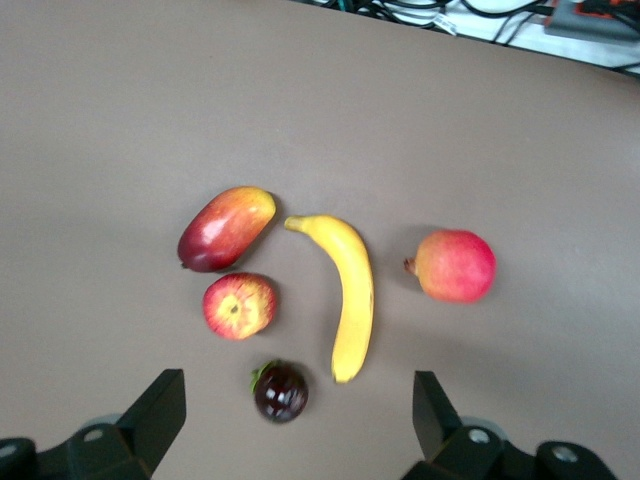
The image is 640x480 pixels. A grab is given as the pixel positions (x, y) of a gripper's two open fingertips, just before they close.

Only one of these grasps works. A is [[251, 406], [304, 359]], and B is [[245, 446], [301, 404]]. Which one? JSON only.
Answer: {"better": "A", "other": "finger_hits_object"}

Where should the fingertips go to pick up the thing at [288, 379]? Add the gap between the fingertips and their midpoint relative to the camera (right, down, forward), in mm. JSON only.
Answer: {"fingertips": [[249, 367], [314, 408]], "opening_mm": 85, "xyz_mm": [-46, 159, 429]}

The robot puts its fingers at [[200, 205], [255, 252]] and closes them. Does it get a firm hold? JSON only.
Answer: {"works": true}

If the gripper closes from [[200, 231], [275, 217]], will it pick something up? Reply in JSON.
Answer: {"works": false, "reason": "finger_hits_object"}

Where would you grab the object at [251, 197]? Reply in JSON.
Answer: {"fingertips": [[199, 206], [255, 254]]}

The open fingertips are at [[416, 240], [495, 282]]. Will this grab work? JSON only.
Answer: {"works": true}

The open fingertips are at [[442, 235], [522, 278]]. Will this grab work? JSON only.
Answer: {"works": false, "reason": "slips"}

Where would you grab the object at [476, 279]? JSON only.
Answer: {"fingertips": [[436, 307], [468, 222]]}

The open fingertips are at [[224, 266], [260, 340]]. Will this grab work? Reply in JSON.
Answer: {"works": true}

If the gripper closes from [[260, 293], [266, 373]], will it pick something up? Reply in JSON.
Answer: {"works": false, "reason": "finger_hits_object"}

